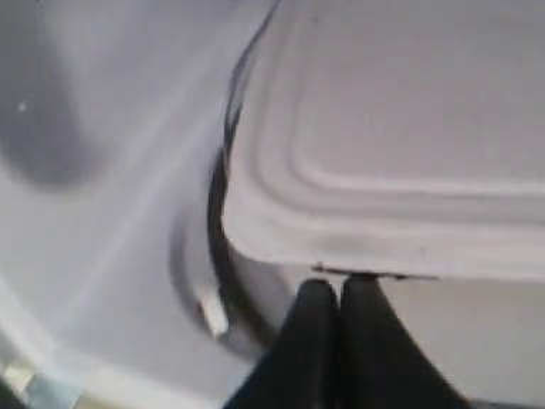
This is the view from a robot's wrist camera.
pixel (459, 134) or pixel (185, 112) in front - Pixel (459, 134).
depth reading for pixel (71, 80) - 22 cm.
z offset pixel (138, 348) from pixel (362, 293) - 10 cm.
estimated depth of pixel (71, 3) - 22 cm.
